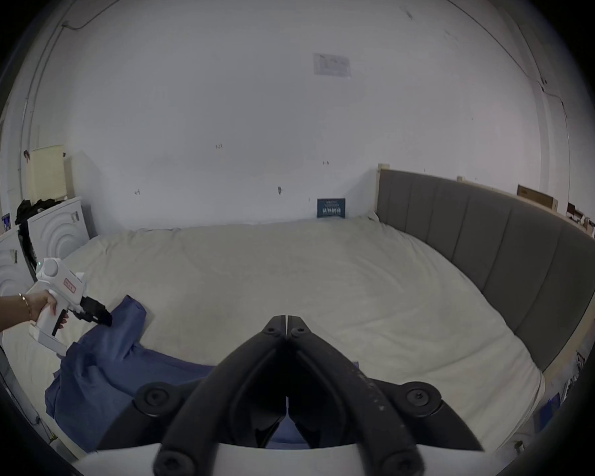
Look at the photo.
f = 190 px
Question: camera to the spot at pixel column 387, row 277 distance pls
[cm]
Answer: Close to 51.1cm.

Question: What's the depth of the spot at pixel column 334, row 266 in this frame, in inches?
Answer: Close to 23.3in.

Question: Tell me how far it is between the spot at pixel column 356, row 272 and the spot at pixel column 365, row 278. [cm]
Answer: About 3.9cm.

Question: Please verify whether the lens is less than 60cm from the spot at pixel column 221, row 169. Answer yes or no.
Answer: no

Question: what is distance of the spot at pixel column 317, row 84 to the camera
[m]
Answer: It's about 0.858m away.

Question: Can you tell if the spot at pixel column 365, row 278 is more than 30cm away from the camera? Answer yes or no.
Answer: yes

